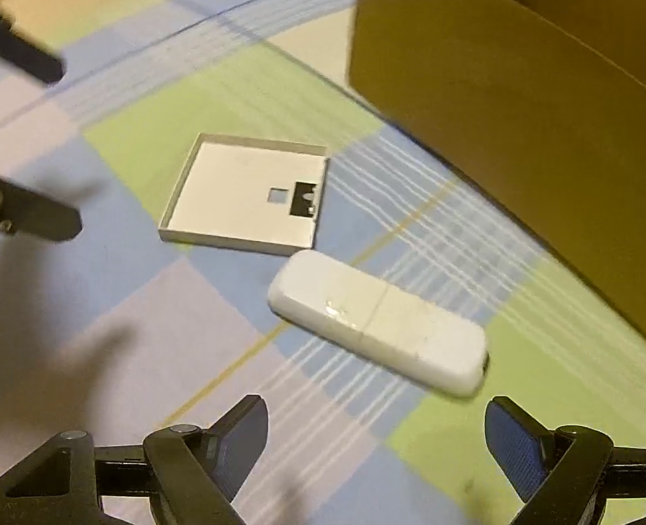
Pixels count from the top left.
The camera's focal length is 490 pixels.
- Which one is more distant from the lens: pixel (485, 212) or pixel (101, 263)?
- Pixel (485, 212) is the farther one.
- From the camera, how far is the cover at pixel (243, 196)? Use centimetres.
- 30.0 centimeters or so.
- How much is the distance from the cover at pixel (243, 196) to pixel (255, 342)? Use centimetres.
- Estimated: 9.8 centimeters.
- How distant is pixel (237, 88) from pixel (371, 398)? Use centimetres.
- That's roughly 25.5 centimeters.
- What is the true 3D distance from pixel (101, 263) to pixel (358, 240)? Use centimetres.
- Somewhere around 14.9 centimeters.
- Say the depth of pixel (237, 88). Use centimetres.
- Maybe 36.5 centimeters.
